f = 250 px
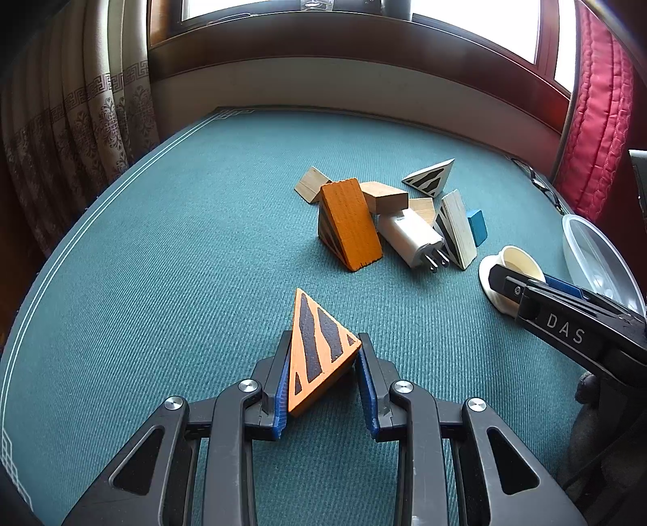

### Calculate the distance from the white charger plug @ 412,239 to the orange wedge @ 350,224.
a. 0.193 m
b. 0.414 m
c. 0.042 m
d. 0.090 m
c

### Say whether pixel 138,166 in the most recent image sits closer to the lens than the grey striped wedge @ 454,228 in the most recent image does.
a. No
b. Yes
a

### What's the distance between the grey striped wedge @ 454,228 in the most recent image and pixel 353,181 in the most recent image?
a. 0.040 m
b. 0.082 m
b

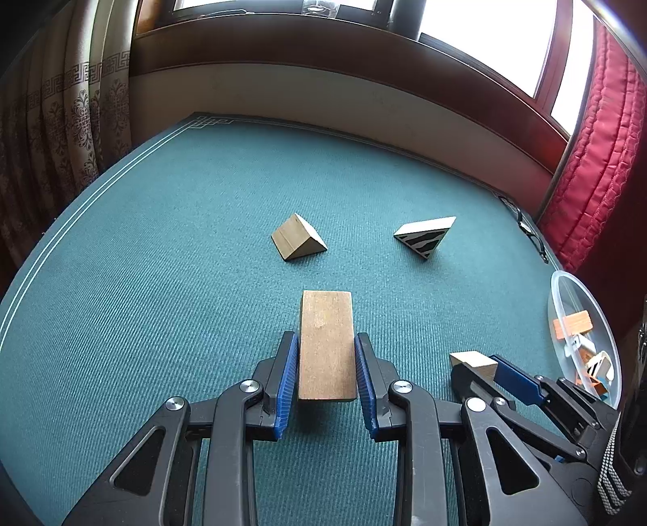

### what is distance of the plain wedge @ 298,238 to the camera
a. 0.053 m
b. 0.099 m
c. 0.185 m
c

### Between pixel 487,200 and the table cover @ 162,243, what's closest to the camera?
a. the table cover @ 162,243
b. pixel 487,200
a

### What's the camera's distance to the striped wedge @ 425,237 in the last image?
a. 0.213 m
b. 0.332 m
a

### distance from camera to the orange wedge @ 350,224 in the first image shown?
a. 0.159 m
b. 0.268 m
a

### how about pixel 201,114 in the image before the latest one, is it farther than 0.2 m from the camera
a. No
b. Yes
b

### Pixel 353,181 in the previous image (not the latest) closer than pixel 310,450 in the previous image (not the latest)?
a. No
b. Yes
a

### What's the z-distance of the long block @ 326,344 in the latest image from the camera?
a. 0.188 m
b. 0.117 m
b

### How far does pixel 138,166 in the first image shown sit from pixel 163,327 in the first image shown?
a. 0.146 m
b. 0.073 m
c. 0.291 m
c

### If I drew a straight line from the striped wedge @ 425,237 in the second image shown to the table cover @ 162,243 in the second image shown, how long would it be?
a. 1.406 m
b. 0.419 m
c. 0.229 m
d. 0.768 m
c

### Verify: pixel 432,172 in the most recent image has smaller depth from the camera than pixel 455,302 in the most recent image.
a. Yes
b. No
b

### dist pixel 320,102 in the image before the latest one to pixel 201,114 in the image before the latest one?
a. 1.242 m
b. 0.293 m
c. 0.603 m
b

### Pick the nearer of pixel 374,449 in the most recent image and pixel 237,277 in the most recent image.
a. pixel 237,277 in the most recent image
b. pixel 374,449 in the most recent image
b

